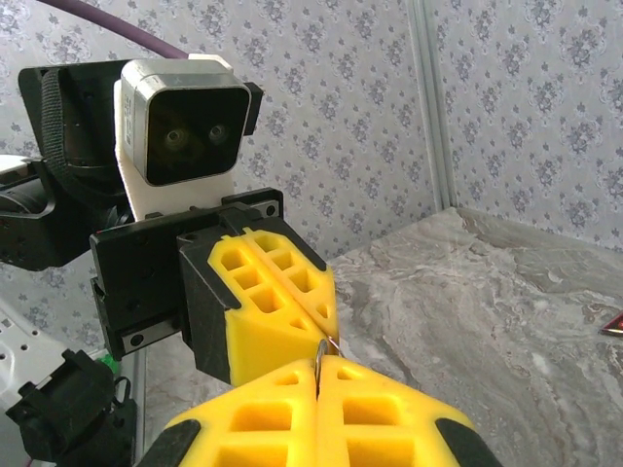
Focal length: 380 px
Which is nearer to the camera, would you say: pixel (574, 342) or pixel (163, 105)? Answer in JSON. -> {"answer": "pixel (163, 105)"}
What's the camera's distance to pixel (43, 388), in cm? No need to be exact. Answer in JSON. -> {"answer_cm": 38}
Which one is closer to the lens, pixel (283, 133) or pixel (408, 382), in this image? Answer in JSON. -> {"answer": "pixel (408, 382)"}
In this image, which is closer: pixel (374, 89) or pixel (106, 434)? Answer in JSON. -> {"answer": "pixel (106, 434)"}
